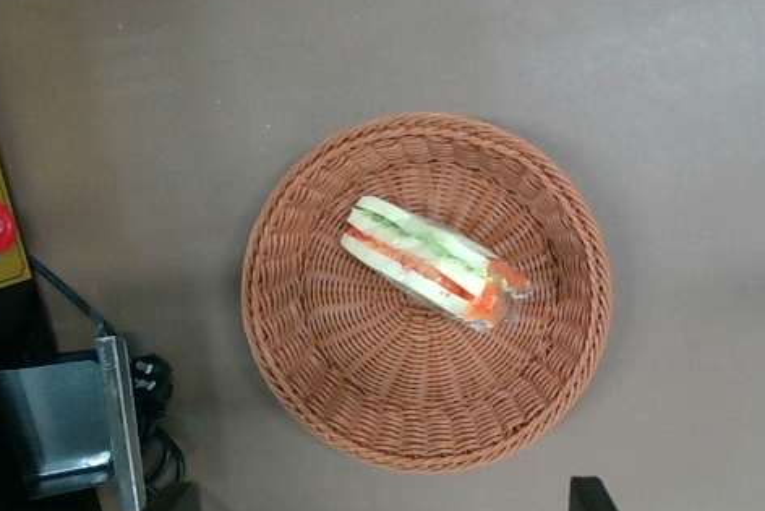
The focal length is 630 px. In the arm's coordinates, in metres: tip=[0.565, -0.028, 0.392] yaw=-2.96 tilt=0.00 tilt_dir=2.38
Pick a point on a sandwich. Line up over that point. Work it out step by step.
Sandwich: pixel (431, 258)
Going straight down, the gripper lands at: (450, 287)
Error right in the image ≈ -0.013 m
Error up in the image ≈ 0.018 m
Image right, in the arm's axes = (cos(yaw), sin(yaw)) = (cos(-2.96), sin(-2.96)) = (-0.984, -0.181)
Image up, in the arm's axes = (-sin(yaw), cos(yaw)) = (0.181, -0.984)
Move = error right · image right + error up · image up = -0.013 · (-0.984, -0.181) + 0.018 · (0.181, -0.984) = (0.016, -0.015) m
Goal = tip + move = (0.565, -0.028) + (0.016, -0.015) = (0.581, -0.043) m
Distance to move = √(0.016² + (-0.015)²) = 0.022 m
Lined up to begin with (within 0.02 m)? 0.022 ≥ 0.02, so no
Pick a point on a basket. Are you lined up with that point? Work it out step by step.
Basket: pixel (320, 364)
Going straight down, the gripper lands at: (450, 287)
Error right in the image ≈ -0.117 m
Error up in the image ≈ -0.086 m
Image right, in the arm's axes = (cos(yaw), sin(yaw)) = (cos(-2.96), sin(-2.96)) = (-0.984, -0.181)
Image up, in the arm's axes = (-sin(yaw), cos(yaw)) = (0.181, -0.984)
Move = error right · image right + error up · image up = -0.117 · (-0.984, -0.181) + (-0.086) · (0.181, -0.984) = (0.100, 0.106) m
Goal = tip + move = (0.565, -0.028) + (0.100, 0.106) = (0.665, 0.078) m
Distance to move = √(0.100² + 0.106²) = 0.146 m
Lined up (within 0.02 m)? 0.146 ≥ 0.02, so no
